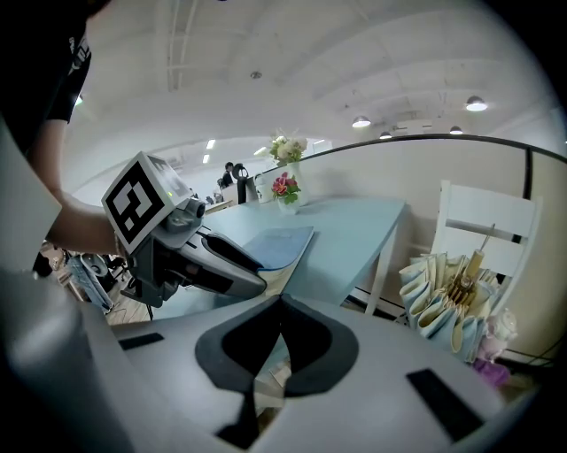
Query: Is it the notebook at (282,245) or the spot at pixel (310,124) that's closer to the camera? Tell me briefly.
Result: The nearer one is the notebook at (282,245).
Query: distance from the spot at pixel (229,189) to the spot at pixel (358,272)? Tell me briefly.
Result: I'd say 7.7 feet.
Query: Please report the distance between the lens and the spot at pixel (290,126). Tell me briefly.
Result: Roughly 10.1 feet.
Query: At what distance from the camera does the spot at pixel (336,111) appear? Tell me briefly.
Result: Close to 11.3 feet.
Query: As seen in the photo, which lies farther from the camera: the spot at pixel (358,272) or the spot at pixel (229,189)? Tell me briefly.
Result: The spot at pixel (229,189) is the more distant one.
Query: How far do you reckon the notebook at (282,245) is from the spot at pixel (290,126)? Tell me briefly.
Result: About 13.2 feet, straight-line.
